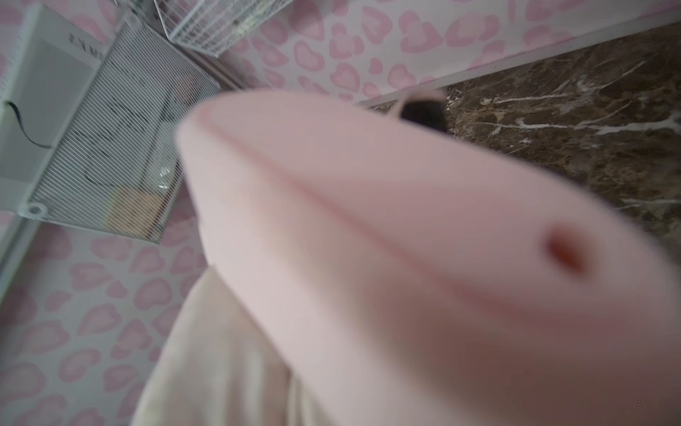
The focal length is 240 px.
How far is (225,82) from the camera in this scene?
24.11 inches

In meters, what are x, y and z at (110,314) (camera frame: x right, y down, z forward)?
(-0.485, 0.199, 0.507)

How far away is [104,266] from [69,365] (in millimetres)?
185

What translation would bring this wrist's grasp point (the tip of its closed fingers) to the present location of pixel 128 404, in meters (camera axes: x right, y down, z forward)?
(-0.480, 0.352, 0.445)

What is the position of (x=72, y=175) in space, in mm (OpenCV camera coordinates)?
(-412, -56, 369)

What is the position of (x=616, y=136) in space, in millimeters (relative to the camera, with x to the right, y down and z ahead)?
(319, -83, 272)

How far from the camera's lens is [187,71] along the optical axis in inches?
19.14

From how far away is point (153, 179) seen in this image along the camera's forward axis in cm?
46.1

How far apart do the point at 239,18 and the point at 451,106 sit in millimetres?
346

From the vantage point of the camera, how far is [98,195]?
397mm

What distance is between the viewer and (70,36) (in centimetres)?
34.8

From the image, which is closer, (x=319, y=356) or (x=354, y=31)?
(x=319, y=356)

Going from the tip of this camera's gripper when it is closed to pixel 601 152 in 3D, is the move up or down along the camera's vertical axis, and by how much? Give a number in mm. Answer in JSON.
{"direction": "up", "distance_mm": 117}

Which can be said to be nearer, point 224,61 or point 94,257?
point 94,257

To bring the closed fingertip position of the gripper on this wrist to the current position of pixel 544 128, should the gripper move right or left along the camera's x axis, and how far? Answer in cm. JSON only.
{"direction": "right", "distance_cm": 27.1}

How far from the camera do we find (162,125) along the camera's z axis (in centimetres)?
46.7

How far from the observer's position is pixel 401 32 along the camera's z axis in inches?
16.04

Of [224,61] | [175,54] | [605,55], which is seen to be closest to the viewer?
[605,55]

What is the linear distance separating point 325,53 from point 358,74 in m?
0.079

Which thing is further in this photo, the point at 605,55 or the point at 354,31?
the point at 354,31

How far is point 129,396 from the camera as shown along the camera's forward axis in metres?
0.538

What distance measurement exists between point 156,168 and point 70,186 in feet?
0.396

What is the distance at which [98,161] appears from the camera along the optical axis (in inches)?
15.51

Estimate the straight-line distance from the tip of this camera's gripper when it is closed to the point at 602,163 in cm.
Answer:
36.3

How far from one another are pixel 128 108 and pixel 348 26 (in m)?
0.413

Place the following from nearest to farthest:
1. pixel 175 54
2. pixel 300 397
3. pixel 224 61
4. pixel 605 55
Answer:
1. pixel 300 397
2. pixel 605 55
3. pixel 175 54
4. pixel 224 61

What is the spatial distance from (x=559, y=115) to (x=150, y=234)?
679mm
